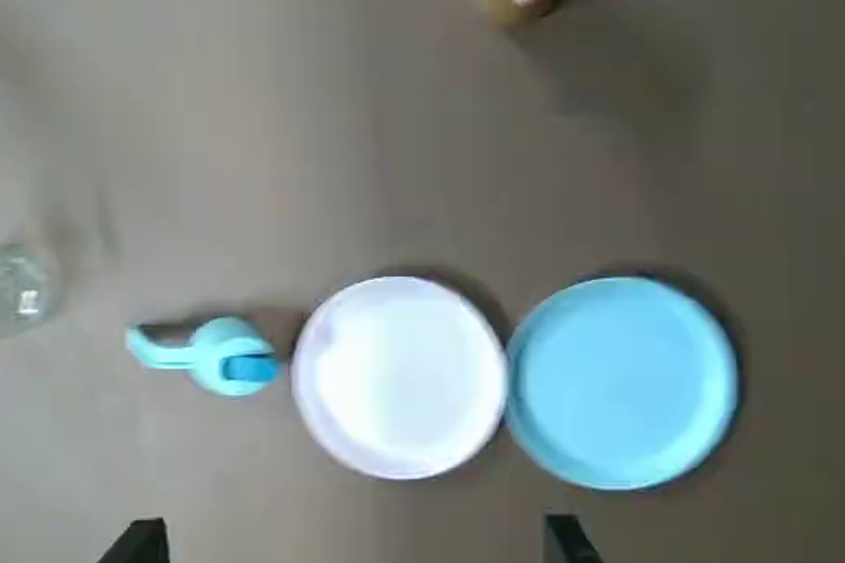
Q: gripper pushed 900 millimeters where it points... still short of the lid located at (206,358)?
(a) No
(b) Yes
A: (a)
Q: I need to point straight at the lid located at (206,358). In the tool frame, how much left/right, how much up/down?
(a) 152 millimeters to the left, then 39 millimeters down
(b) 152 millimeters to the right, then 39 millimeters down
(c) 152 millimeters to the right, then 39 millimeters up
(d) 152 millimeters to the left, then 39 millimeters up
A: (a)
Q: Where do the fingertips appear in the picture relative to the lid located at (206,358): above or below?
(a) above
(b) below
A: (b)
